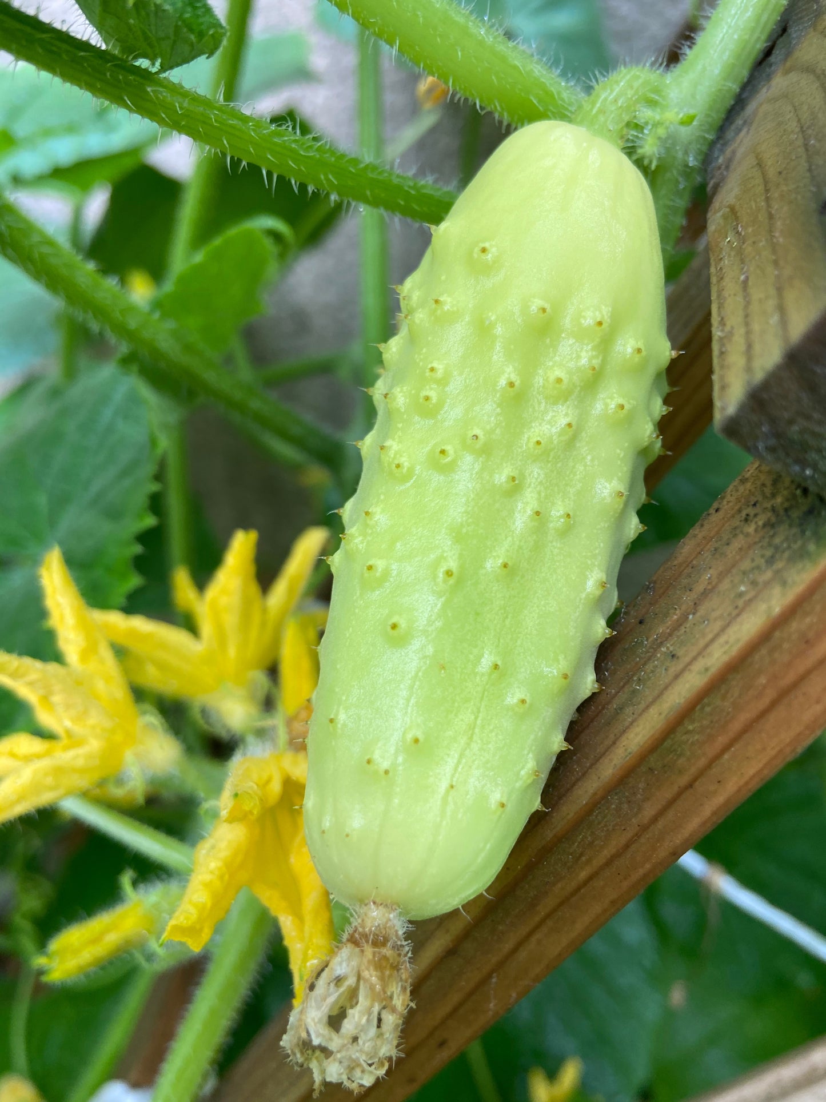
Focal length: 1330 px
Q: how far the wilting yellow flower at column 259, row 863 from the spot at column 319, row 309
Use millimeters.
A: Around 208 mm.
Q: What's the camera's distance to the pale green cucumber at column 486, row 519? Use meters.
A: The camera is 0.147 m from the pale green cucumber at column 486, row 519.
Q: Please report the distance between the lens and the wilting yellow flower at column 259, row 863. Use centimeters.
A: Roughly 17.1 cm from the viewpoint.
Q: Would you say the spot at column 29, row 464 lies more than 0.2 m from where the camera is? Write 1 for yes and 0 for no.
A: 1
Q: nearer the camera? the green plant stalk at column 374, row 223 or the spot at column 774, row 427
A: Going with the spot at column 774, row 427.
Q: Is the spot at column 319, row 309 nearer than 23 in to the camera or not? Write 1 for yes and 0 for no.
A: 1
